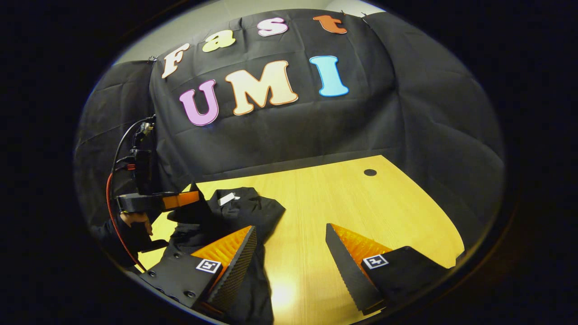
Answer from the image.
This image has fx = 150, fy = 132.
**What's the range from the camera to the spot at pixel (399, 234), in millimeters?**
Maybe 241 mm.

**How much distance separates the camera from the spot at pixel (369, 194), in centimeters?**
39.4 cm or so.

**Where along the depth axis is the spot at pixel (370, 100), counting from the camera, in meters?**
Close to 0.630 m.

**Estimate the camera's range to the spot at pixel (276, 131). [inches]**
30.0 in from the camera.

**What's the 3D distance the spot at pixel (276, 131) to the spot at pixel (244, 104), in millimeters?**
I get 243 mm.

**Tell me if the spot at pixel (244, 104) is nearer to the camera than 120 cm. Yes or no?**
Yes

